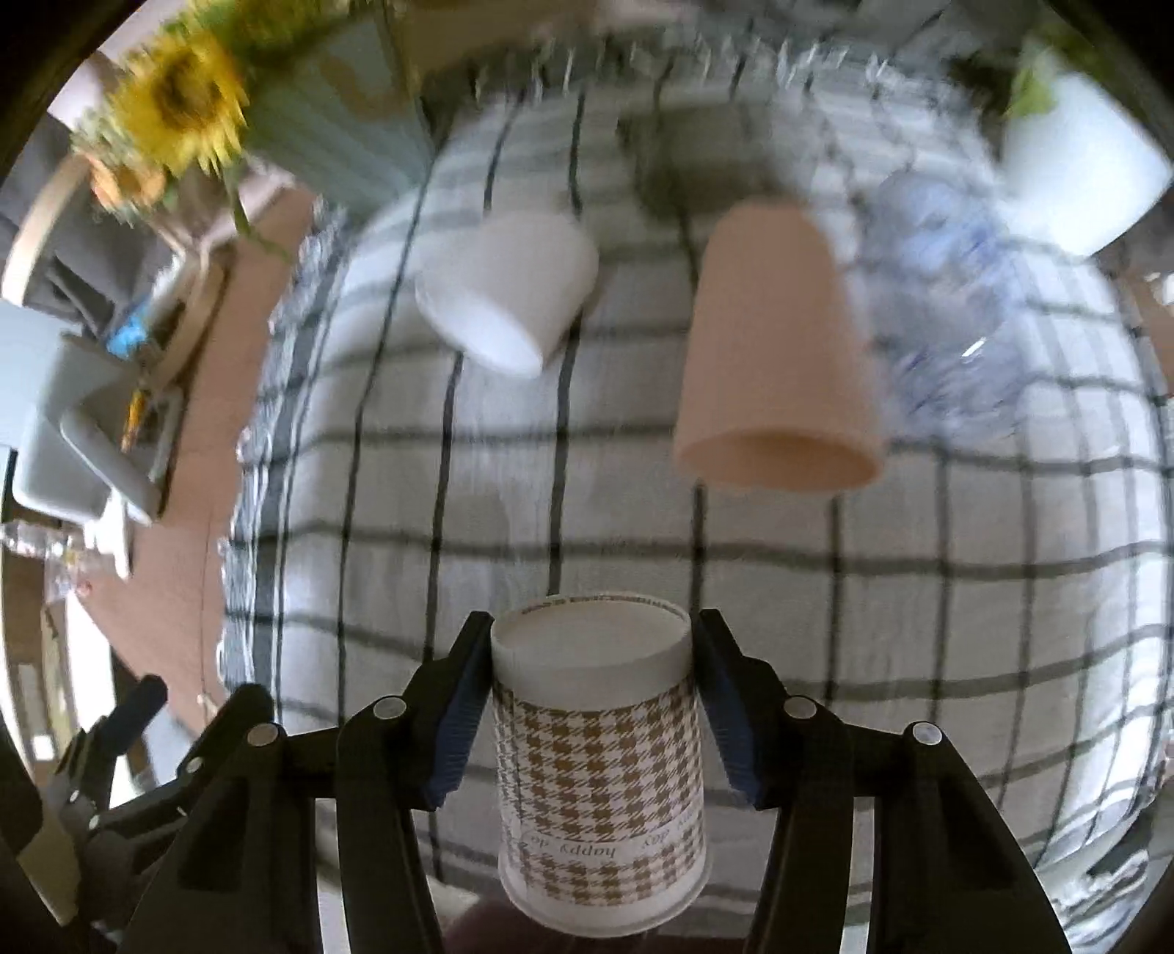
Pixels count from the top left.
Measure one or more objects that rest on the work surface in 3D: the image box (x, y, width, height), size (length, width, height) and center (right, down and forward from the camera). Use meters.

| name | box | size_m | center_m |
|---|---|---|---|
| pink cup | [674, 202, 210, 290] | [0.105, 0.068, 0.069] | [0.071, -0.053, 0.155] |
| white cup | [415, 211, 184, 167] | [0.067, 0.062, 0.065] | [-0.034, -0.084, 0.192] |

